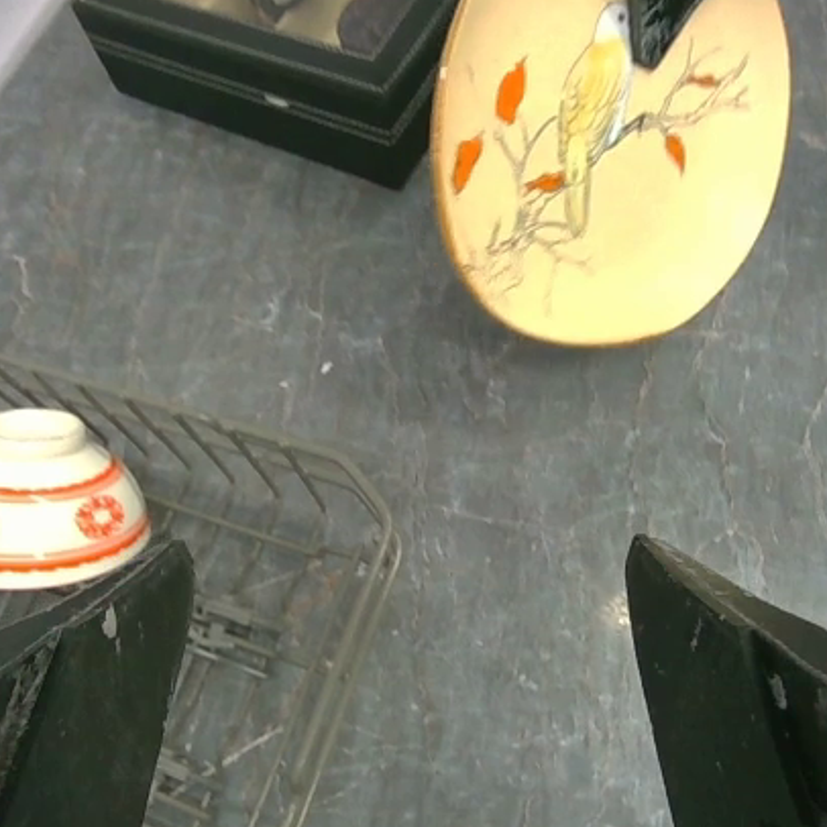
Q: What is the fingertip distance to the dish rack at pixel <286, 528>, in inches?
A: 12.3 in
